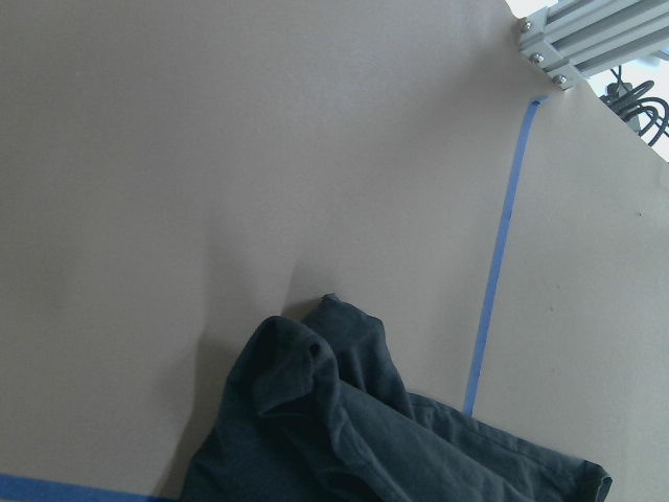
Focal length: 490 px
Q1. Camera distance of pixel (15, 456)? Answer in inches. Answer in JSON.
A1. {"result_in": 8.0}

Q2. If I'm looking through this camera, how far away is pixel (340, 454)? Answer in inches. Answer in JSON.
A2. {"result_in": 9.2}

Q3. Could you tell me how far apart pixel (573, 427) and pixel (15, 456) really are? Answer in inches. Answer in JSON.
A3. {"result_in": 15.4}

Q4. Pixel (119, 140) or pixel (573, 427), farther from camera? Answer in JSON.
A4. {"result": "pixel (573, 427)"}

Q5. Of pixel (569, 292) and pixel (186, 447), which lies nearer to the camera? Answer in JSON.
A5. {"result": "pixel (186, 447)"}

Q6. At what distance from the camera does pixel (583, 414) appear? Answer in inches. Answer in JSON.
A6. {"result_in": 16.2}

